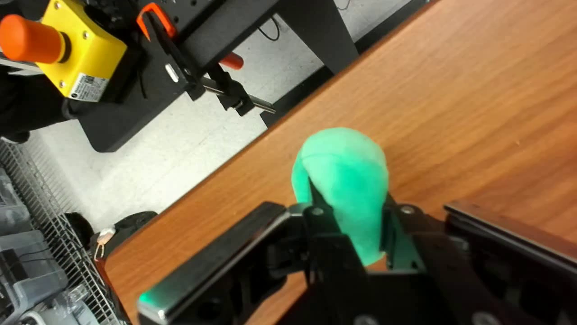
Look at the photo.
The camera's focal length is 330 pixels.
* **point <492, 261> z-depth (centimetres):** 10.8
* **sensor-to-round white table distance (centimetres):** round white table not found
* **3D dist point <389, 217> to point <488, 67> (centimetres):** 16.2
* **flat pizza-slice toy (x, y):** flat pizza-slice toy not visible
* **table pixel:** <473, 113>
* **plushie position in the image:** <345, 167>
